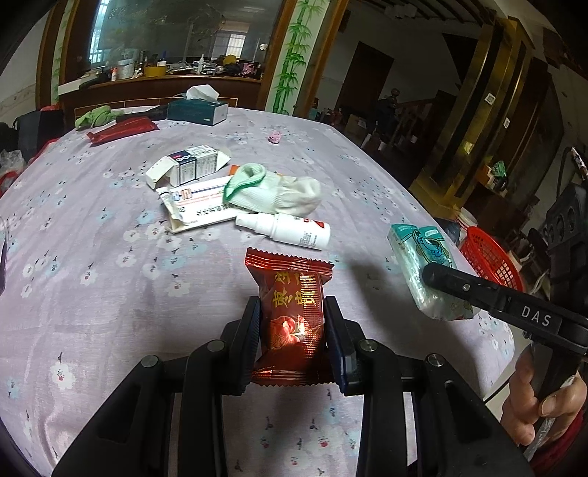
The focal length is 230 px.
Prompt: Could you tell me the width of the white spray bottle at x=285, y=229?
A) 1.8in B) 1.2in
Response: B

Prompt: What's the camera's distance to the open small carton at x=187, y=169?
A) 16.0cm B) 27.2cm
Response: B

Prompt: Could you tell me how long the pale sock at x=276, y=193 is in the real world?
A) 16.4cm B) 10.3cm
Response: B

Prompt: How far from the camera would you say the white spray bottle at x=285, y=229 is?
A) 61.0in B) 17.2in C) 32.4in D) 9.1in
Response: D

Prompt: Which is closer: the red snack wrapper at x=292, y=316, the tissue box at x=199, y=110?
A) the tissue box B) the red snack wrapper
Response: B

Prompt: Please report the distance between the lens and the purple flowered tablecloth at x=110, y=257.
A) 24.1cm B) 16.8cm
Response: B

